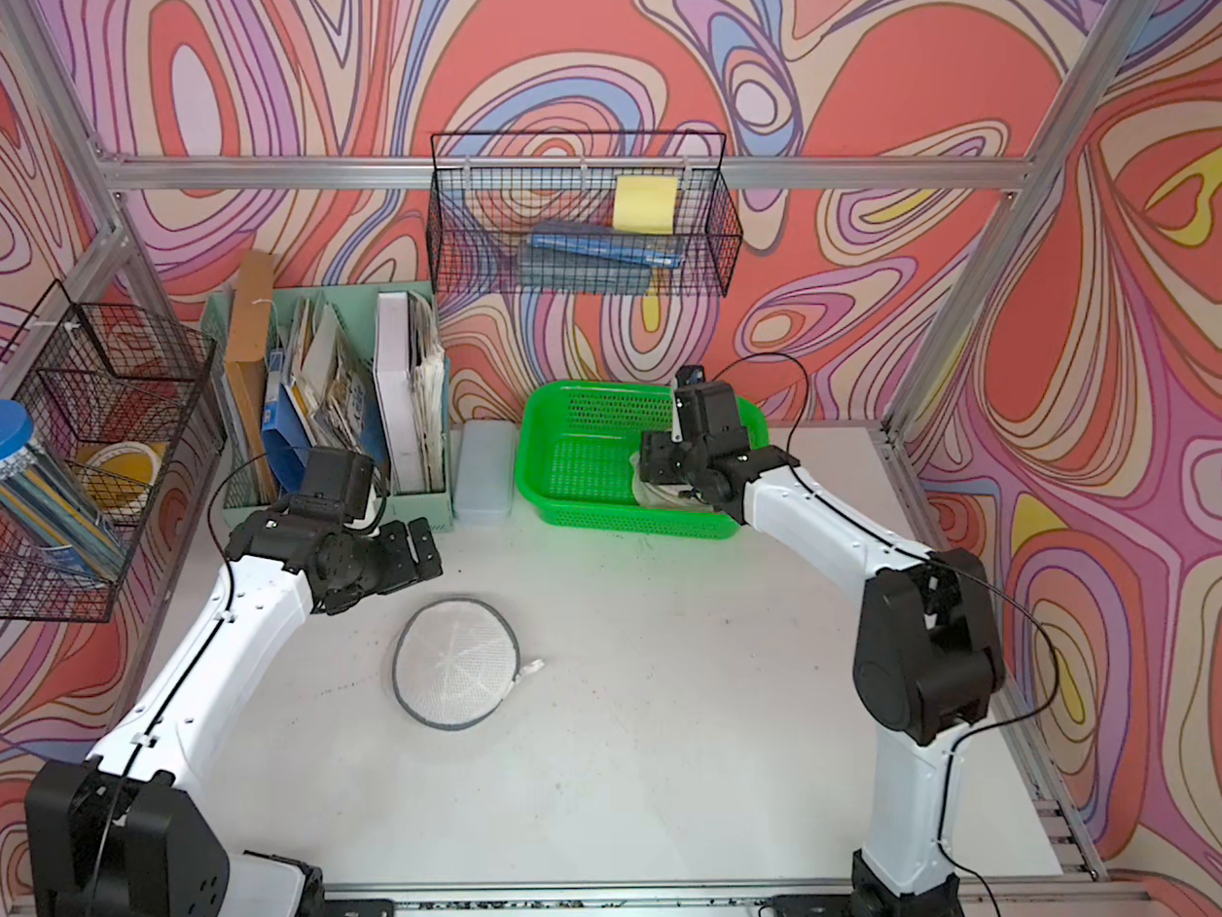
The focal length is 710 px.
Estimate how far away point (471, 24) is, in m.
0.810
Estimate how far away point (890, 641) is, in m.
0.527
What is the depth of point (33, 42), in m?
0.778
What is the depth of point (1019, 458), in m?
0.955
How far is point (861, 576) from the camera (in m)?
0.562
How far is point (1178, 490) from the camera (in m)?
0.722
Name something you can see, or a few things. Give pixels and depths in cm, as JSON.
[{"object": "brown cardboard folder", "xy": [251, 341], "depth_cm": 85.8}, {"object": "yellow tape roll", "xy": [120, 477], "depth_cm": 71.3}, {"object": "yellow sticky note pad", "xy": [643, 204], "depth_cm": 90.5}, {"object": "blue pen pouch", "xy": [582, 242], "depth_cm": 89.2}]
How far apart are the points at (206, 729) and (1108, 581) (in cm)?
93.8
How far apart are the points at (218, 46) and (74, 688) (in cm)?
79.2
